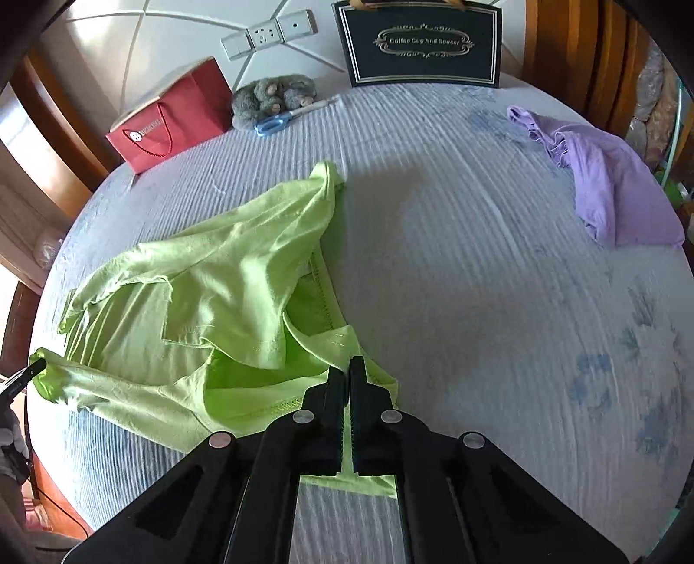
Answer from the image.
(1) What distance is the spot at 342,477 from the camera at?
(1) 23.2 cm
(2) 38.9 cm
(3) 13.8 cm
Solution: (3)
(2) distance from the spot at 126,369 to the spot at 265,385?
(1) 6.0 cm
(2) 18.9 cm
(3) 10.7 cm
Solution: (2)
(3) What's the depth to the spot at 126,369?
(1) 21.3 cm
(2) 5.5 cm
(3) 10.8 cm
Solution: (1)
